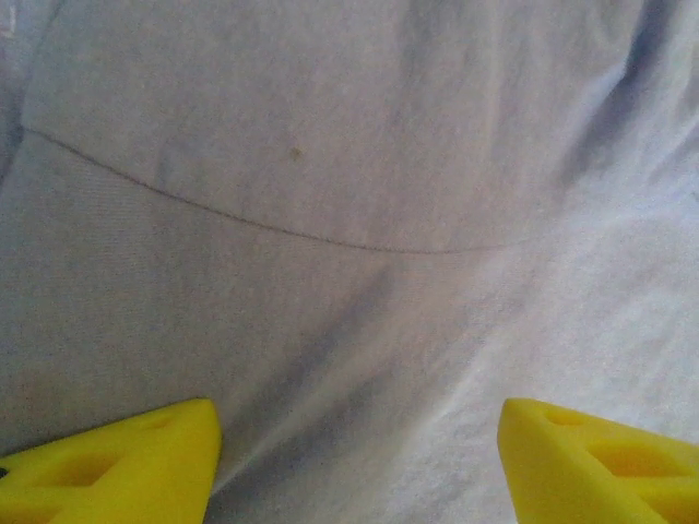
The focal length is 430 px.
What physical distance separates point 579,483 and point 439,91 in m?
0.10

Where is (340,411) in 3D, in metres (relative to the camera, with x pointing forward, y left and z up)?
(0.112, 0.003, -0.039)

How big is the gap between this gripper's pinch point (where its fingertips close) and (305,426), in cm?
1.9

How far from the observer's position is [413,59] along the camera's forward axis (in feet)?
0.36

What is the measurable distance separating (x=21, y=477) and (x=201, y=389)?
0.110 ft

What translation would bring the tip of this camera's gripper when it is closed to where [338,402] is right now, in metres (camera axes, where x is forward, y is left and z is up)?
(0.017, 0.005, -0.002)

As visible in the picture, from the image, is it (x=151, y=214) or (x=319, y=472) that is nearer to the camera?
(x=151, y=214)

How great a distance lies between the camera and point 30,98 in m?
0.07

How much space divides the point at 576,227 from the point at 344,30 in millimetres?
107

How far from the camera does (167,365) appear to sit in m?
0.09

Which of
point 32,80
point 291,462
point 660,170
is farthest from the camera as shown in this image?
point 660,170

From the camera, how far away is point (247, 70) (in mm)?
89

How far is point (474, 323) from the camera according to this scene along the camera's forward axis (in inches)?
5.23

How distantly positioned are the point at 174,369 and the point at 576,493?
75 millimetres

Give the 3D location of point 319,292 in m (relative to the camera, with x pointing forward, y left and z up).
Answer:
(0.104, 0.007, -0.007)

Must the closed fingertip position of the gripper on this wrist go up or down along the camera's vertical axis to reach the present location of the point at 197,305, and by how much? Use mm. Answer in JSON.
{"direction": "up", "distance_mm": 26}

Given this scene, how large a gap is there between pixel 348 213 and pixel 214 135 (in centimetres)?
3.6

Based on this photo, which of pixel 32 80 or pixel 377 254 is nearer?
pixel 32 80

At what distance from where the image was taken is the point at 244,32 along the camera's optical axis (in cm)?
8.7

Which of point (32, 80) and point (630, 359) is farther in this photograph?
point (630, 359)

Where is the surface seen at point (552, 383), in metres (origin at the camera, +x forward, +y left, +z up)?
(0.158, -0.075, -0.045)

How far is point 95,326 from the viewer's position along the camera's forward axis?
8.0 centimetres

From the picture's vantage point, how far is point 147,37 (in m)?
0.08

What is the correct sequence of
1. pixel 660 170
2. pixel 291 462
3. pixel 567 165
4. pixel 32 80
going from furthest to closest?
pixel 660 170
pixel 567 165
pixel 291 462
pixel 32 80

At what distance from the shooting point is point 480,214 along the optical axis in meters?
0.13

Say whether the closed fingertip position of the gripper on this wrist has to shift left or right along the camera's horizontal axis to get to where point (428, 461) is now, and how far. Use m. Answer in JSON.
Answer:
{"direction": "right", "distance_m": 0.022}
